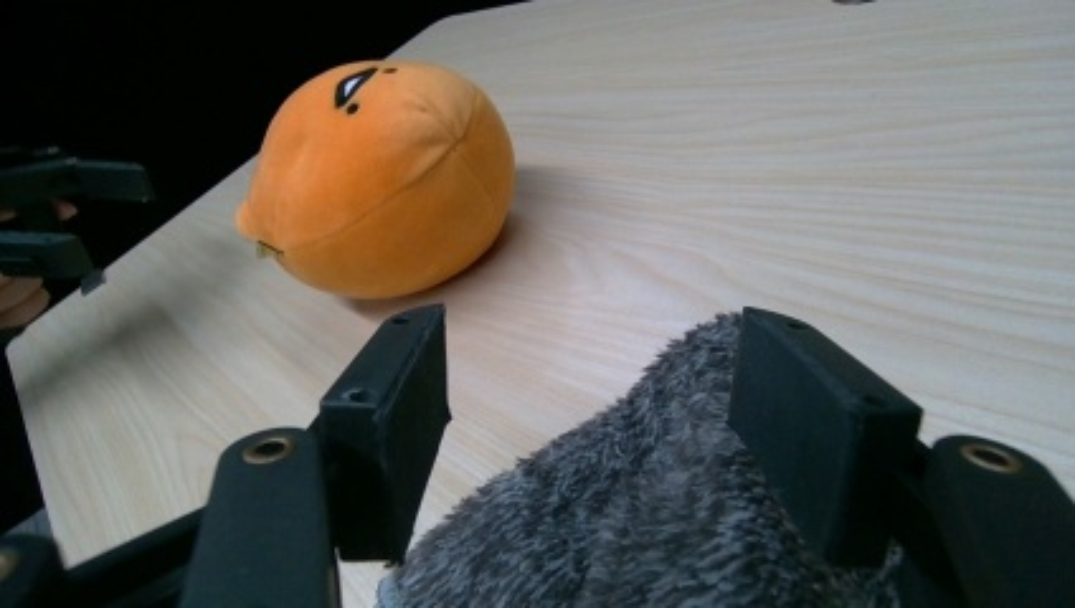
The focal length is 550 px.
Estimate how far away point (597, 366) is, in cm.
21.2
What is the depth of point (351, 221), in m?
0.233
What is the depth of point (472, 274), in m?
0.287
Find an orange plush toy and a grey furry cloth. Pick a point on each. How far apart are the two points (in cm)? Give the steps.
Orange plush toy: pixel (373, 206), depth ≈ 23.0 cm
Grey furry cloth: pixel (632, 518), depth ≈ 12.0 cm
Gap across the image ≈ 12.5 cm
Depth gap = 23.0 − 12.0 = 11.0 cm
Distance = √(gap across the image² + depth gap²) = √(12.5² + 11.0²) = 16.7 cm
